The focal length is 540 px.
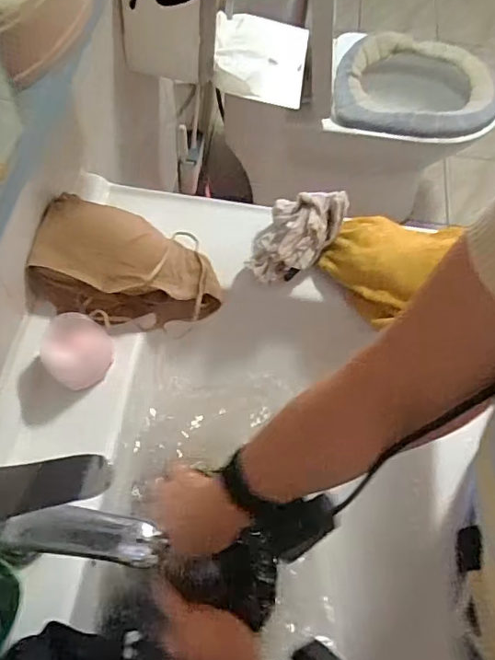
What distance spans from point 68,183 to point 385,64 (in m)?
1.001

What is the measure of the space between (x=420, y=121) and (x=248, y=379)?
89.7cm

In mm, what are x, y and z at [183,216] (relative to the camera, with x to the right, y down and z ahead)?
(-79, -137, 640)

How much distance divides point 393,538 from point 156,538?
0.235m

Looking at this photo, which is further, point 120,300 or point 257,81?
point 257,81

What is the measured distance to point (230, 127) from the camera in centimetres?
131.0

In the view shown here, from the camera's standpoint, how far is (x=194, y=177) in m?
1.268

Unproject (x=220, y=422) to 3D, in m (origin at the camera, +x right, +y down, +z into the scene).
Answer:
(-0.033, 0.105, 0.612)

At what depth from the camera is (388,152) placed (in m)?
1.477

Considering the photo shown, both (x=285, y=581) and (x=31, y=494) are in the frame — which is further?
(x=285, y=581)

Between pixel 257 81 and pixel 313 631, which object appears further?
pixel 257 81

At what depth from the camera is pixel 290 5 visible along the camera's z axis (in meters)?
1.004

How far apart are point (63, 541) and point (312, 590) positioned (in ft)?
0.945

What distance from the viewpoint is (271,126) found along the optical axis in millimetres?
1310

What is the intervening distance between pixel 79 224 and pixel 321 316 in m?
0.278

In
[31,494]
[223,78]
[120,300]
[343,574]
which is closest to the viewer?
[31,494]

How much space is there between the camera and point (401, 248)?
572 mm

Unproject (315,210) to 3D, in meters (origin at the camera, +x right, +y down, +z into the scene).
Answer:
(0.070, -0.127, 0.571)

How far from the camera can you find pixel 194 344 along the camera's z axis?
61.3cm

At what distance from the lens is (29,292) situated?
20.92 inches

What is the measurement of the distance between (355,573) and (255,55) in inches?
27.28

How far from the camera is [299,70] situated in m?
0.796

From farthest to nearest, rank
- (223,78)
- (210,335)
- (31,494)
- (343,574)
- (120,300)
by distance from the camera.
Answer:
1. (223,78)
2. (210,335)
3. (120,300)
4. (343,574)
5. (31,494)
